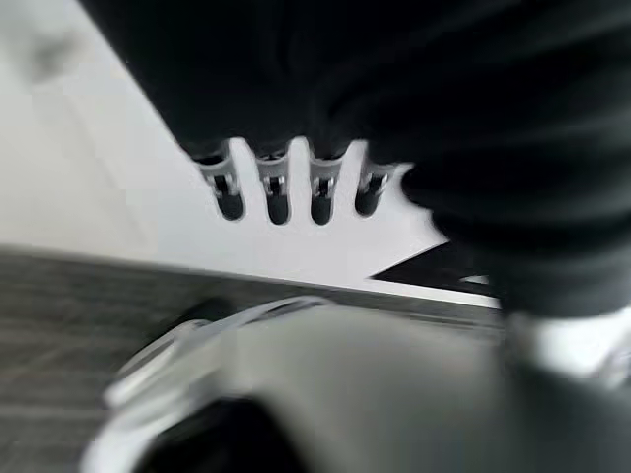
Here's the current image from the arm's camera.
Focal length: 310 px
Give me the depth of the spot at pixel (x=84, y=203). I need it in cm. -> 38.0 centimeters
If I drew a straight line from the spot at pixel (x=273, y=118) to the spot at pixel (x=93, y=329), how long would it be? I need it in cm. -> 58.7 centimeters
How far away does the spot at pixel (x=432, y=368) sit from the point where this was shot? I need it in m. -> 0.131 meters
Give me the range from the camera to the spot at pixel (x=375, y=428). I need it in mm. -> 136 millimeters
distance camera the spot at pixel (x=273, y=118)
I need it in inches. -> 3.0 inches
